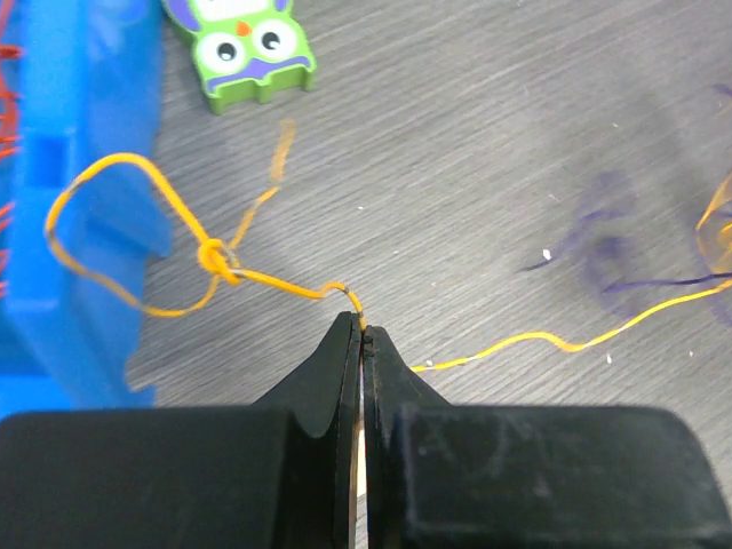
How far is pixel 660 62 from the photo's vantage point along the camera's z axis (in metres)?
0.27

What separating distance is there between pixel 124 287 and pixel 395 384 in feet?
0.40

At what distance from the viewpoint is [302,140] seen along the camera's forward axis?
226 mm

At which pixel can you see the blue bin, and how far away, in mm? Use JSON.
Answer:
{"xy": [87, 206], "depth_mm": 115}

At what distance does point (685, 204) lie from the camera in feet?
0.86

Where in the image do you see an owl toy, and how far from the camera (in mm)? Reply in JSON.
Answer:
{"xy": [246, 52], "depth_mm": 205}

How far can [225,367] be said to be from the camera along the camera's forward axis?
0.21m

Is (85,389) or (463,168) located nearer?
(85,389)

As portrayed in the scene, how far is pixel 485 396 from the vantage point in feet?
0.76

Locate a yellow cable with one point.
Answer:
[570, 347]

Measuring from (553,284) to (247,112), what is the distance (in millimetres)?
167

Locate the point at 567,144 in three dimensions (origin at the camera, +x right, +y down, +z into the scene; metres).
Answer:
(0.104, -0.067, 0.252)

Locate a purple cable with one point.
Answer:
[619, 245]

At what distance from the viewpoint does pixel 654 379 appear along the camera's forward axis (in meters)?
0.25

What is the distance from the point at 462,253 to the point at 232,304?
10.9 cm

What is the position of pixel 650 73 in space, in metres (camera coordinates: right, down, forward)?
(0.155, -0.109, 0.265)

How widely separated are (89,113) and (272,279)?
114 mm

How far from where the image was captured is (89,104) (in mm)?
110

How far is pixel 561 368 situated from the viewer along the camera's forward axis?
241mm

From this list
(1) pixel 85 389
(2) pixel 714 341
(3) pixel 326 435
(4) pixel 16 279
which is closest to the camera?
(3) pixel 326 435

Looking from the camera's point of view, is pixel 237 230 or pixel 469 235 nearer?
pixel 237 230
